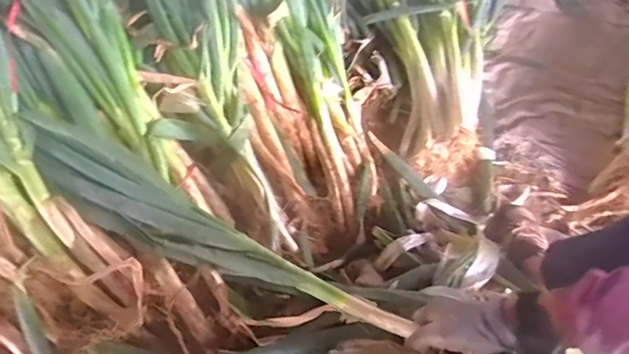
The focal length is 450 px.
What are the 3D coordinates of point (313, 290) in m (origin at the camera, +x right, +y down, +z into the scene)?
(-0.002, 0.164, 0.640)

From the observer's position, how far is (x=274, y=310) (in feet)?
2.497

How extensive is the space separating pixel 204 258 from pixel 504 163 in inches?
28.21

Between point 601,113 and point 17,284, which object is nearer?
point 17,284

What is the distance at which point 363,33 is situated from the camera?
1248 millimetres

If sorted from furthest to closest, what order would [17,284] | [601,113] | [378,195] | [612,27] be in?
[612,27] > [601,113] > [378,195] > [17,284]

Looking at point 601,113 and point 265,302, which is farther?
point 601,113

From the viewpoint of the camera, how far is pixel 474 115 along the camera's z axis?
3.457 ft

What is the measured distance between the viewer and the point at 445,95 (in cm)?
107.4

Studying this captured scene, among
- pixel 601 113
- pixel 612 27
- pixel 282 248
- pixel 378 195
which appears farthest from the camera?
pixel 612 27

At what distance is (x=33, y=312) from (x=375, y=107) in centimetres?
77.8

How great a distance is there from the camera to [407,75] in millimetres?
1105

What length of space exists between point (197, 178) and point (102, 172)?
0.543 feet

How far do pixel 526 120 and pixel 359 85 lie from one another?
425 mm

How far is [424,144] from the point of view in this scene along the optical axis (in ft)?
3.306

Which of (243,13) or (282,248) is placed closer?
(282,248)

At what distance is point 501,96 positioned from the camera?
1.157 metres

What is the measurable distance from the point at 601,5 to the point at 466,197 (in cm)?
93.3

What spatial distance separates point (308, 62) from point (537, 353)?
2.379ft

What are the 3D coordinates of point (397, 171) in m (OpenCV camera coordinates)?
(0.184, -0.012, 0.983)

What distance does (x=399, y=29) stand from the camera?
1.209 m

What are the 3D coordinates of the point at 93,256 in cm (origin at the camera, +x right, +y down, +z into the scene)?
(-35.5, 12.8, 73.3)

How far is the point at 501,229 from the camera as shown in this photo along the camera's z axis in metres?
0.880
